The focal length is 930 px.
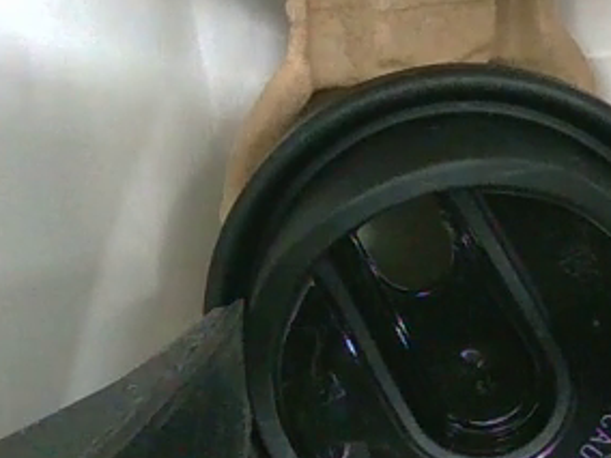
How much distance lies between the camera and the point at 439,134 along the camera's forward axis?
136 mm

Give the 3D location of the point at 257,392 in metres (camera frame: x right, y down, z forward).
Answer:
(-0.007, 0.025, 0.146)

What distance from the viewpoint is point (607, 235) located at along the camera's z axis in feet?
0.42

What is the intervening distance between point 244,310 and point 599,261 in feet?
0.18

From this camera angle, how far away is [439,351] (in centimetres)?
14.6

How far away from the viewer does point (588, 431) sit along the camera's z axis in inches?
5.53

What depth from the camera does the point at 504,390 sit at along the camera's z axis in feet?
0.47

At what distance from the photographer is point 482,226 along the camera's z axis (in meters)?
0.14

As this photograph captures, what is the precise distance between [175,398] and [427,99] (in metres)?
0.06

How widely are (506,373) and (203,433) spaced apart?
5.0 centimetres

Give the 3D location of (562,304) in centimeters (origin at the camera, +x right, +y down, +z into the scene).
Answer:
(3.9, 1.2, 13.8)

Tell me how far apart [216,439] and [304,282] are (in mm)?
26

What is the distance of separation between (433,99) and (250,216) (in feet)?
0.11

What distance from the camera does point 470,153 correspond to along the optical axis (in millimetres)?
130

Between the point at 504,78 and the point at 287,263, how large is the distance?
42 millimetres

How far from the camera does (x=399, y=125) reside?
0.463 ft

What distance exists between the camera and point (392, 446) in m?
0.15

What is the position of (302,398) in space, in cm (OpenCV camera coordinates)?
(0.0, 2.6, 14.7)
